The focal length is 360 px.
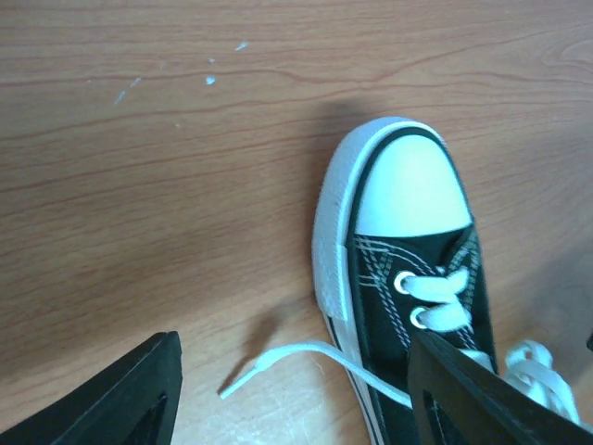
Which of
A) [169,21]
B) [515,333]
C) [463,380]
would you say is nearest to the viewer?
[463,380]

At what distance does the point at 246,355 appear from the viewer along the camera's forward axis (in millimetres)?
154

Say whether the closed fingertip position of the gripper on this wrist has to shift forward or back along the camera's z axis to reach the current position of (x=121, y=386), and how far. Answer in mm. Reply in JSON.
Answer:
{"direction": "back", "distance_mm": 32}

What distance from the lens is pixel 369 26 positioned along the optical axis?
0.202 m

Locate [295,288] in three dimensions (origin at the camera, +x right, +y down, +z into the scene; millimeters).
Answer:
(1, 30, 167)

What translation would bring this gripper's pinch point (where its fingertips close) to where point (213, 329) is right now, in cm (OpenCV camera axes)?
(-3.4, 0.9, 5.4)

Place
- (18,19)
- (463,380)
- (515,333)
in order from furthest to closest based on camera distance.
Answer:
(515,333)
(18,19)
(463,380)

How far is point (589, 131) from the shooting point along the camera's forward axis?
0.957 feet

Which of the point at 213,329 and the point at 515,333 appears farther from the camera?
the point at 515,333

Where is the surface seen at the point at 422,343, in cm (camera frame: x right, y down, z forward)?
(3.1, 2.8, 8.6)

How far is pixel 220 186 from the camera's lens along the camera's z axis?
0.157 metres

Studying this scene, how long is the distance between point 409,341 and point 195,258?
9.5 centimetres

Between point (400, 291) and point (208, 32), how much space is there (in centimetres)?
14.0

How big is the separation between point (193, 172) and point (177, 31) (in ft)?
0.205

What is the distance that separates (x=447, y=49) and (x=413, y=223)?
0.144 meters

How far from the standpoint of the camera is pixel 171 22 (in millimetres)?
155

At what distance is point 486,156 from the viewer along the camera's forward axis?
23.4cm

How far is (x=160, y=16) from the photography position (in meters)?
0.153

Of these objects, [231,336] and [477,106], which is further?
[477,106]

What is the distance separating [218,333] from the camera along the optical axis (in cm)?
15.0

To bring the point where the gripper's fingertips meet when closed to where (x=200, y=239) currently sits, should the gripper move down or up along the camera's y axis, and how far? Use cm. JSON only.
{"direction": "up", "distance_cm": 2.8}

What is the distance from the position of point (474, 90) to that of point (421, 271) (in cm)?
15.5

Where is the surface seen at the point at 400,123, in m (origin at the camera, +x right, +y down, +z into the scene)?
(0.047, -0.043, 0.156)

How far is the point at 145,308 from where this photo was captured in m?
0.139

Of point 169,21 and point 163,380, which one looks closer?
point 163,380

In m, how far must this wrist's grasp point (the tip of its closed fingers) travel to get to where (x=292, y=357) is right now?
0.072

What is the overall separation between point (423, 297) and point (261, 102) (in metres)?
0.111
